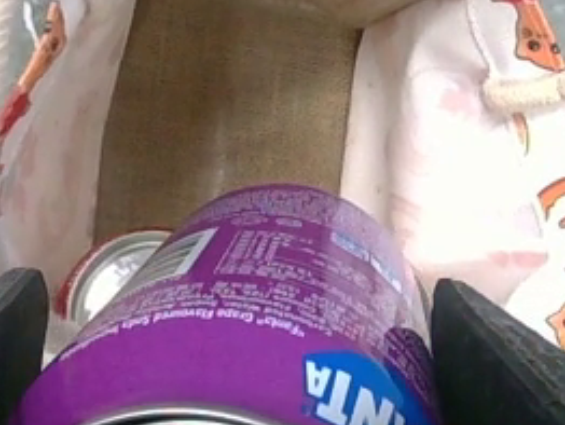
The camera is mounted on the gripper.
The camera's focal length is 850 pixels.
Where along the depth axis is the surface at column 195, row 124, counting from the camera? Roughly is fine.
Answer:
about 39 cm
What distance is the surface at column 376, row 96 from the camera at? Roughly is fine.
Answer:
about 38 cm
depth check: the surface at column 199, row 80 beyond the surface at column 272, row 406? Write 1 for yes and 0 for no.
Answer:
1
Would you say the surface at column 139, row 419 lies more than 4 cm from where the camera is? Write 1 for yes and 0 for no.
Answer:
1
